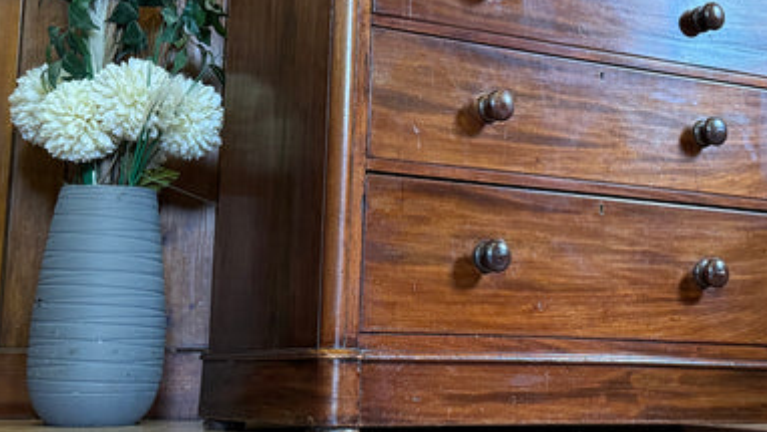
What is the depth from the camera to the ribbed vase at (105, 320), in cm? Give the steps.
Opposite edges: (102, 184), (91, 427)
True size across the view: about 38.8 cm
Size in the image = sqrt((102 - 91)^2 + (427 - 184)^2) = 243 px
Focal length: about 1270 px
Distance = focal length * true size / size in the image = 1270 * 38.8 / 243 = 202.8 cm
